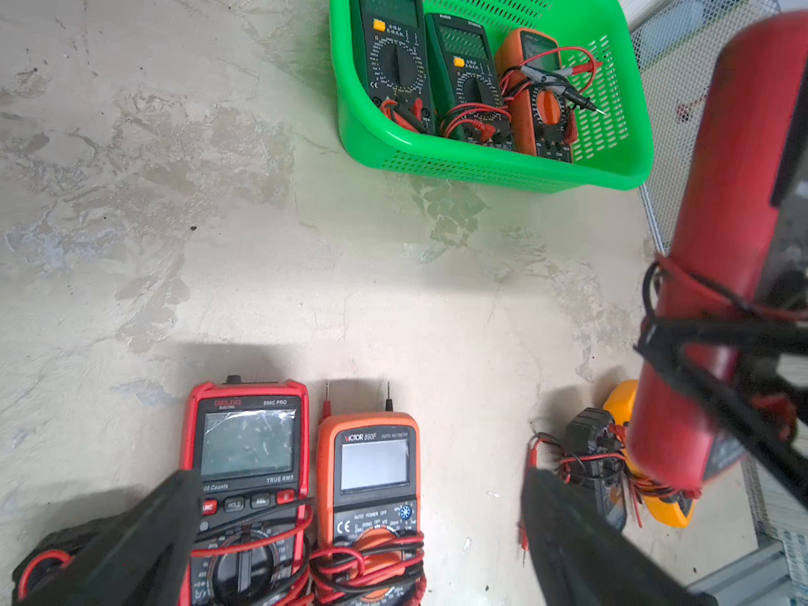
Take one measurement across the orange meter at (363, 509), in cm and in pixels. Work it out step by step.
Actual size ≈ 7.8 cm
Edge pixels: (317, 512), (419, 507)
Size in the image = √((419 − 317)² + (512 − 507)²) = 102 px
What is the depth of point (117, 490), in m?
0.23
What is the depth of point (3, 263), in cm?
22.3
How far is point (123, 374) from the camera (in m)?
0.24
